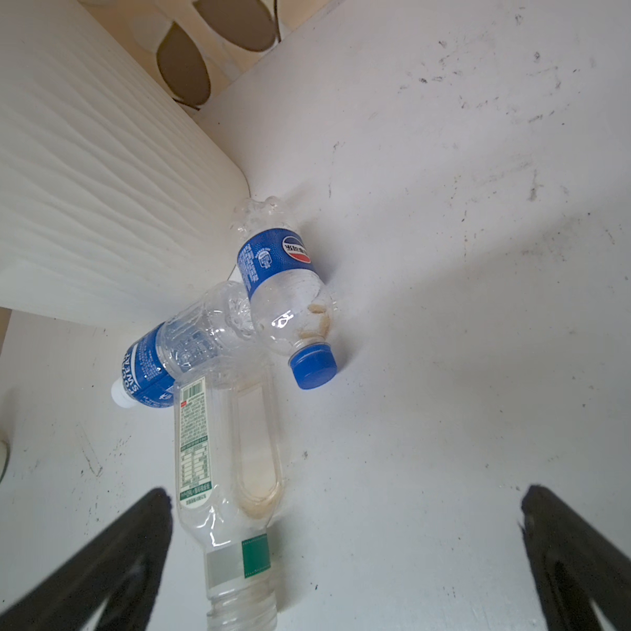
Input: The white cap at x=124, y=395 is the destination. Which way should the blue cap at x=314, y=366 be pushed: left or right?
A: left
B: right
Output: A
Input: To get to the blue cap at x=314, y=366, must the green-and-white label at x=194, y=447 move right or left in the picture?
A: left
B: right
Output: B
